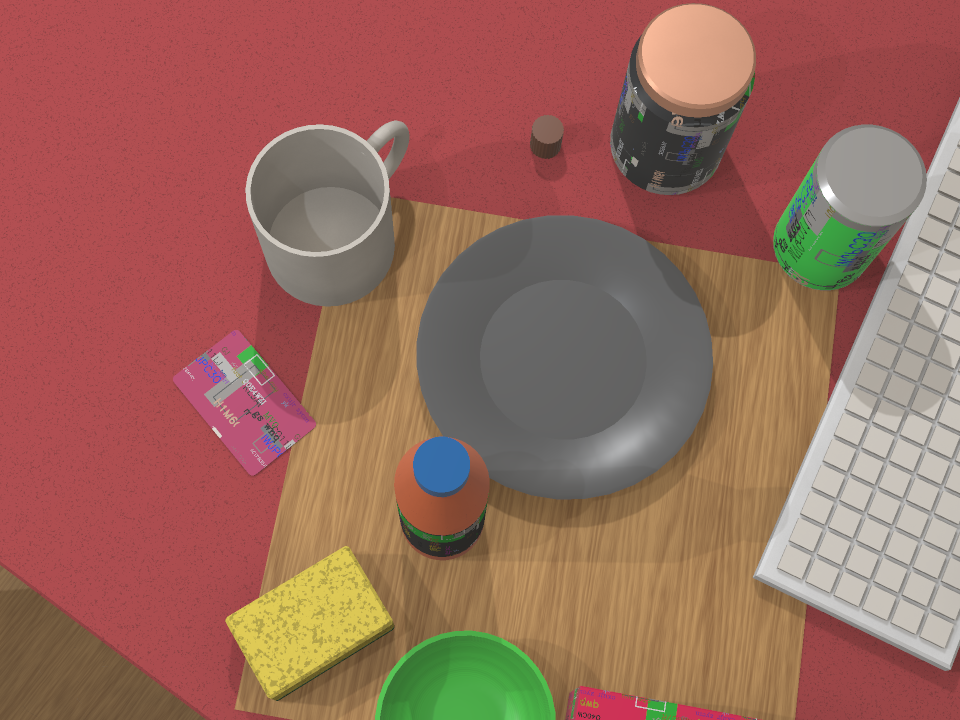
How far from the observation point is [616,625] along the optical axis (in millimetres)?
854

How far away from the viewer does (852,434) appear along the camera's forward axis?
87.5 centimetres

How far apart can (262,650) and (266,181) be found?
292 mm

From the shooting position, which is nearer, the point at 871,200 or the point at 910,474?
the point at 871,200

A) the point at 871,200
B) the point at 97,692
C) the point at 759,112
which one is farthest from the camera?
the point at 97,692

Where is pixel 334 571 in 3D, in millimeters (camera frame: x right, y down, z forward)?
(-88, 128, 826)

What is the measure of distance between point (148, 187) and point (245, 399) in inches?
6.56

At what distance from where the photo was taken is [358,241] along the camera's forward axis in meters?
0.825

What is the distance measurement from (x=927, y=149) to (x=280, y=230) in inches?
17.78

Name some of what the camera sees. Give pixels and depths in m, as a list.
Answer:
- can [849,206]: 0.806 m
- mug [326,210]: 0.925 m

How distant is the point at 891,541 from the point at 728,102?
0.291 m

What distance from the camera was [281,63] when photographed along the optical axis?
961mm

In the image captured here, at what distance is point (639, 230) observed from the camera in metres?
0.931

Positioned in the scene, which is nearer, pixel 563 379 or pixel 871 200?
pixel 871 200

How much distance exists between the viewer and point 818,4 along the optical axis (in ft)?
3.231

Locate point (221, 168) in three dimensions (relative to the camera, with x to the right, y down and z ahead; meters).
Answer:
(-0.177, -0.131, 0.937)

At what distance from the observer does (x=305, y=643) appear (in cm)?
81.4

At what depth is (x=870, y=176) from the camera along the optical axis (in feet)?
2.665
